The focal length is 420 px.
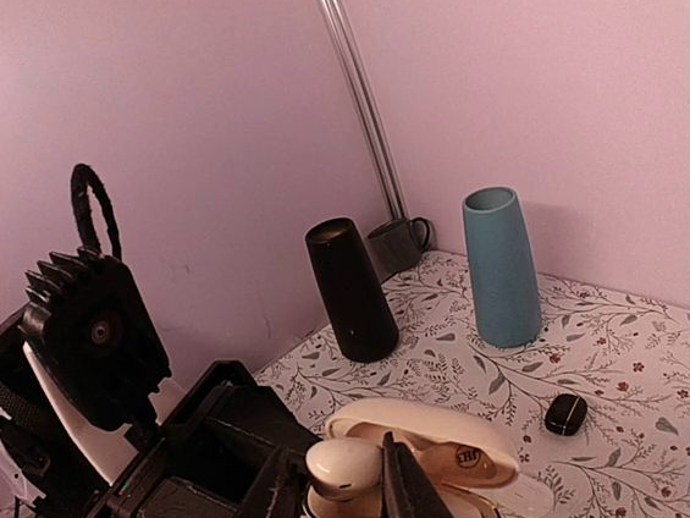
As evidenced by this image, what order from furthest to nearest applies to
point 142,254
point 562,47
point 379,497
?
point 142,254, point 562,47, point 379,497

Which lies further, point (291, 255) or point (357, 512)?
point (291, 255)

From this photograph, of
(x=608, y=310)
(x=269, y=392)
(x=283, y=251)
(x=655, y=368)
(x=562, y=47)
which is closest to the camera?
(x=269, y=392)

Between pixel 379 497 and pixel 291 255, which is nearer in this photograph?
pixel 379 497

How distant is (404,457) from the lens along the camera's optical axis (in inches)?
3.30

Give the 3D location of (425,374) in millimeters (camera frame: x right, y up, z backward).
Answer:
(114, -163, -568)

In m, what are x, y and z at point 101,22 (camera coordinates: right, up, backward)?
(-0.369, 0.359, -0.488)

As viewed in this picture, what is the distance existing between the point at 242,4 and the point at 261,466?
0.721 metres

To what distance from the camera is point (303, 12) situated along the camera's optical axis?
2.252 ft

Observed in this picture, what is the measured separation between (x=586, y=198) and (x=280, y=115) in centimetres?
52.6

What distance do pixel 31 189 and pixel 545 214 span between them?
0.789m

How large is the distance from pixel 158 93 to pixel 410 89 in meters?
0.431

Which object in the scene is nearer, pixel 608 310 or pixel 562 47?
pixel 562 47

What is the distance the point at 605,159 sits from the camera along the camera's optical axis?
482 mm

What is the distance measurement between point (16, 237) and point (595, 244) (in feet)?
2.848

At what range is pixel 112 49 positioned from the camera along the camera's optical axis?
1.675 feet

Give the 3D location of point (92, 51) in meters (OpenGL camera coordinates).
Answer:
(-0.380, 0.310, -0.492)

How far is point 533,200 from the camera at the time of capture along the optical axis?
618 mm

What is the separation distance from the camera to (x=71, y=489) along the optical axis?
19.0cm

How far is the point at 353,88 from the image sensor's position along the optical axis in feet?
2.540

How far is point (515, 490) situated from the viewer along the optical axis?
13.56 inches

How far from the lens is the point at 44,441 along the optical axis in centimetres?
19.3

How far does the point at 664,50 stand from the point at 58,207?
831 millimetres
